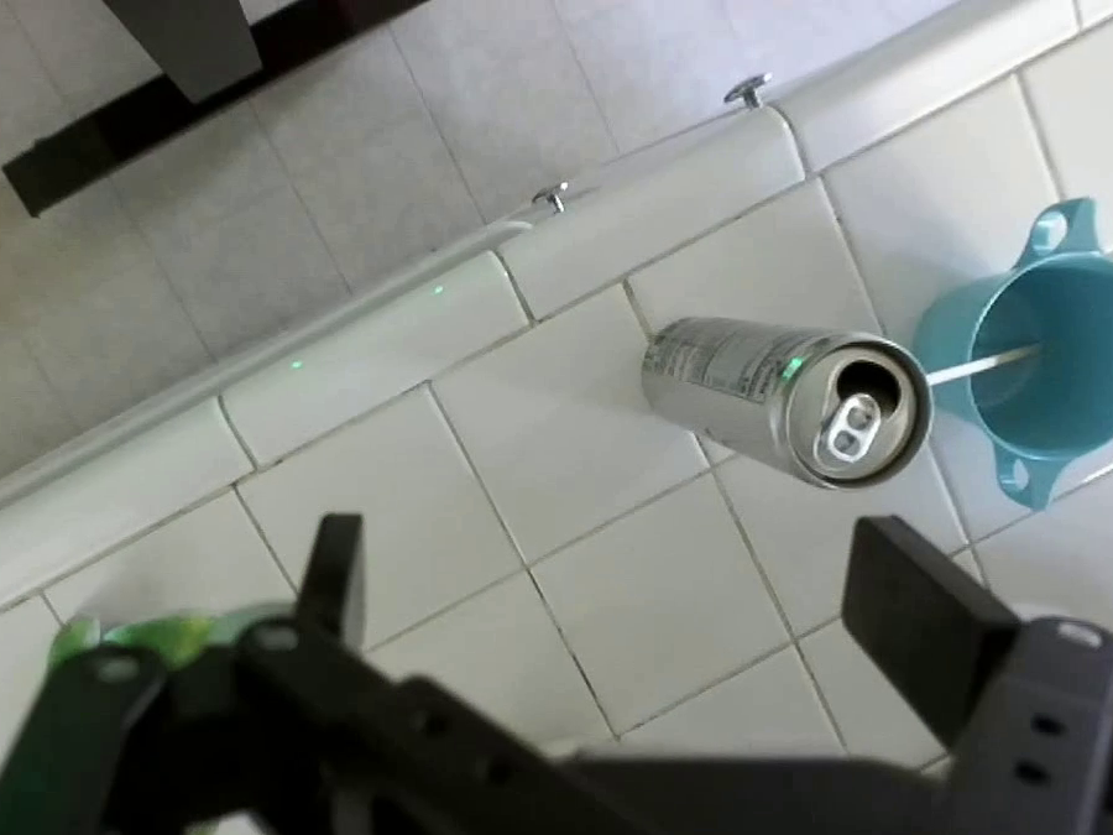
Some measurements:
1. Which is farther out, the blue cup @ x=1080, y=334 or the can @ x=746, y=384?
The blue cup
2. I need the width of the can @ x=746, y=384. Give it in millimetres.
About 56 millimetres
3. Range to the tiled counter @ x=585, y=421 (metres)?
About 0.464 metres
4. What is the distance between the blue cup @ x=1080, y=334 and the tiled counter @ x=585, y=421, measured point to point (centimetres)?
About 24.2 centimetres
